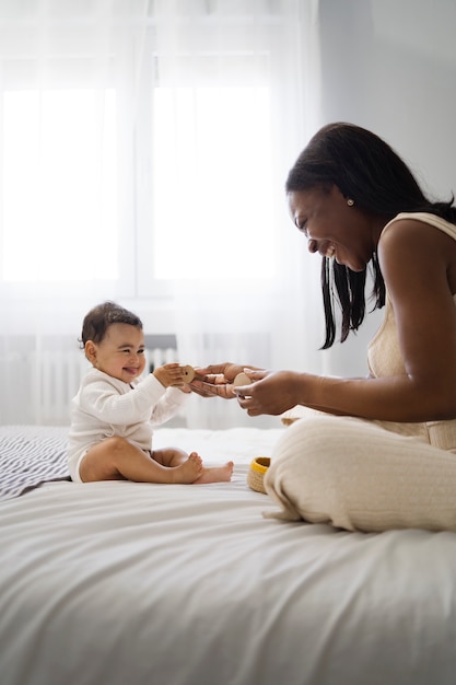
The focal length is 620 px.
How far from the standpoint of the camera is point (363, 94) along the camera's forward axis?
3.24 meters

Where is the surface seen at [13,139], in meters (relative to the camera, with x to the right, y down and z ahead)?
(-1.12, -1.06, 3.24)

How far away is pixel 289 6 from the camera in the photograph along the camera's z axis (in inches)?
124

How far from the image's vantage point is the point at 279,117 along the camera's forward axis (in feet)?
10.4

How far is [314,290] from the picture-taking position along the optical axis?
313cm

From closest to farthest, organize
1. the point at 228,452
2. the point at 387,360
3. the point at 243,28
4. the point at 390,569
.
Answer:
1. the point at 390,569
2. the point at 387,360
3. the point at 228,452
4. the point at 243,28

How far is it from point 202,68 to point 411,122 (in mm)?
1113

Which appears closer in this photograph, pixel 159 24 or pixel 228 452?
pixel 228 452

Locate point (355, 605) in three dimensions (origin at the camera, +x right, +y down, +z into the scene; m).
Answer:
(0.14, 0.29, 0.68)

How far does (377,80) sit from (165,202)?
4.19 feet

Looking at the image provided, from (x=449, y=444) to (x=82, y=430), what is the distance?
818mm

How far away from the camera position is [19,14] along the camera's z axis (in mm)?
3230

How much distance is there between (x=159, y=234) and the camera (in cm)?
323

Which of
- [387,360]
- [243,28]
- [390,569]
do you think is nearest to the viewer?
[390,569]

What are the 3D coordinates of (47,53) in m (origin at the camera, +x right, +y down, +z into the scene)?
(-0.92, -1.48, 3.18)

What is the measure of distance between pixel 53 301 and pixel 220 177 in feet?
3.48

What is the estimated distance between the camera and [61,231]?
10.5ft

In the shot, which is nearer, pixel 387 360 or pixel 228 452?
pixel 387 360

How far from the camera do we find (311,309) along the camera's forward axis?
3131mm

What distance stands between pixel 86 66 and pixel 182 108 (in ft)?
1.87

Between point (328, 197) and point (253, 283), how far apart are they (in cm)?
191

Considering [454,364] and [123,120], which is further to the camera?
[123,120]

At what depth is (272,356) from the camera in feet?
10.3
